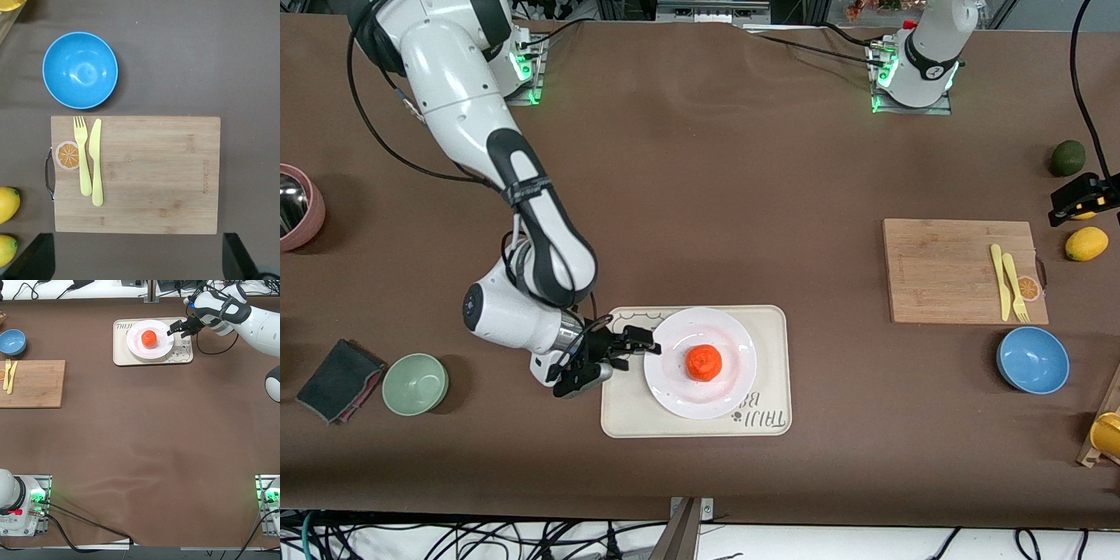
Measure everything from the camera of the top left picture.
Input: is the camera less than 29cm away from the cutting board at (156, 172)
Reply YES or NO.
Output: NO
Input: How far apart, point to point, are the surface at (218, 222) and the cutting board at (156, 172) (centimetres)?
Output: 16.8cm
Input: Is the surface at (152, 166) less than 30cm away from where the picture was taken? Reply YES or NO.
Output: NO
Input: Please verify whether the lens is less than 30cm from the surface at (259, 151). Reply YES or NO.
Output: NO
